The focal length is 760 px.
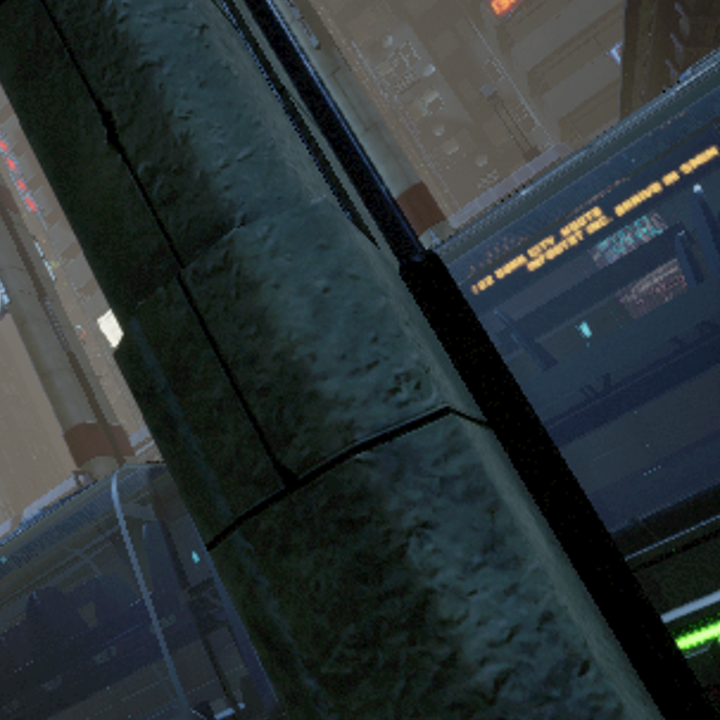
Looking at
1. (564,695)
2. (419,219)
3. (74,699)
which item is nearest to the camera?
(564,695)

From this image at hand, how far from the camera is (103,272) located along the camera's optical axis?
7.31ft

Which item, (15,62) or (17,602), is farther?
(17,602)

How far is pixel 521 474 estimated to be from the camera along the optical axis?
8.64 ft

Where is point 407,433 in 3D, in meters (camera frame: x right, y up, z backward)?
(0.10, -0.18, -1.85)

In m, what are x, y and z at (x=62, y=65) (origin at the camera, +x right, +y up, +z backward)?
(-0.88, 0.85, -2.26)

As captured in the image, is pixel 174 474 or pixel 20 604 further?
pixel 20 604

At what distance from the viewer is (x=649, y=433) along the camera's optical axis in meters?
27.7

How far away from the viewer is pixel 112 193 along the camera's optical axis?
2.15m

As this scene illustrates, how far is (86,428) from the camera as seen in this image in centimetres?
2016

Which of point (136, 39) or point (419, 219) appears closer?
point (136, 39)

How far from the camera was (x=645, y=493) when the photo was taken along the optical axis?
5671 mm

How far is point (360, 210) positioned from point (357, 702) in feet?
7.33

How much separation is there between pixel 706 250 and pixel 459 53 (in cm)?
4227

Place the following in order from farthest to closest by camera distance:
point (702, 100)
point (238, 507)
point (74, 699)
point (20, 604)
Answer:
1. point (20, 604)
2. point (74, 699)
3. point (702, 100)
4. point (238, 507)

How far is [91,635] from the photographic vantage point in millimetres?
6743

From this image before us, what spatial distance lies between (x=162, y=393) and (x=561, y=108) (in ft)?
136

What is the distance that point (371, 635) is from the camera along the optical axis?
5.65ft

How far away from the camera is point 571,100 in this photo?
40594 millimetres

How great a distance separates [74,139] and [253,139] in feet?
1.76

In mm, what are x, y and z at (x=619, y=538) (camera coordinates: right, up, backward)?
(2503, -1817, -7886)

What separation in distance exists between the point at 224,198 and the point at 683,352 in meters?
4.90

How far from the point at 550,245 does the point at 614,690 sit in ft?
15.4
